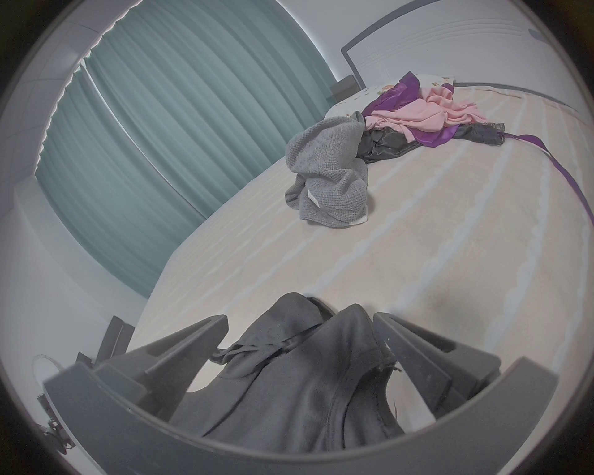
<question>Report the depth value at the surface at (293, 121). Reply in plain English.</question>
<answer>The surface at (293, 121) is at a depth of 116.5 centimeters.</answer>
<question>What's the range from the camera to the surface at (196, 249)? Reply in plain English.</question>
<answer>In camera coordinates, the surface at (196, 249) has a depth of 65.0 centimeters.</answer>
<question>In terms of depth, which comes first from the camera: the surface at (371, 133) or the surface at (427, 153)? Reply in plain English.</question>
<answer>Of the surface at (427, 153) and the surface at (371, 133), the one nearer the lens is the surface at (427, 153).</answer>
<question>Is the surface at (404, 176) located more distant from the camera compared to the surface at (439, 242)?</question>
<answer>Yes</answer>
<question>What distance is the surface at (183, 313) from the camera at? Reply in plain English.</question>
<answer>The surface at (183, 313) appears at a camera distance of 31.7 centimeters.</answer>
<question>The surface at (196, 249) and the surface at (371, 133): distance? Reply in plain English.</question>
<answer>The surface at (196, 249) and the surface at (371, 133) are 76.4 centimeters apart.</answer>
